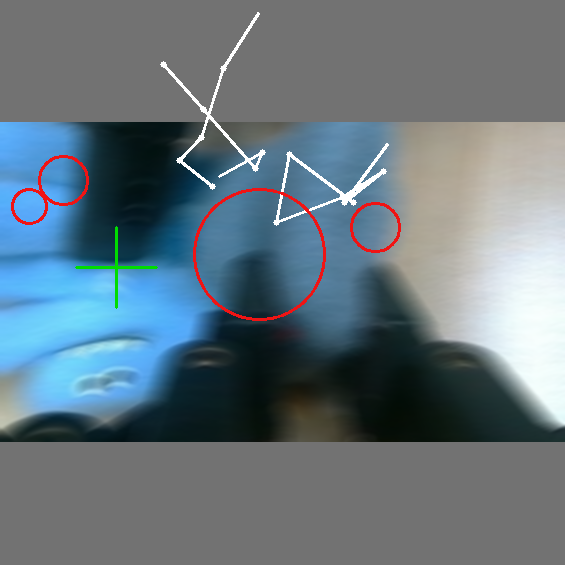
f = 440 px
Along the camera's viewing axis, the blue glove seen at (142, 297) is 101 mm out.
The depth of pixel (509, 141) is 139 mm.
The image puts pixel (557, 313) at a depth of 115 mm.
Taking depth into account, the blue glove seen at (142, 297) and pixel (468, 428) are 73 mm apart.
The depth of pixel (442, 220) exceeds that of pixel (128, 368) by 33 mm.
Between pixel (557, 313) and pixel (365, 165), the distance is 69 mm.
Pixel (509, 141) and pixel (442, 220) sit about 36 mm from each other.
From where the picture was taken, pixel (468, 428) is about 57 mm away.
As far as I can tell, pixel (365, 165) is 86 mm from the camera.
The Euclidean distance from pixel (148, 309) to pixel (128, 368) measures 14 mm.
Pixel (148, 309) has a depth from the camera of 100 mm.
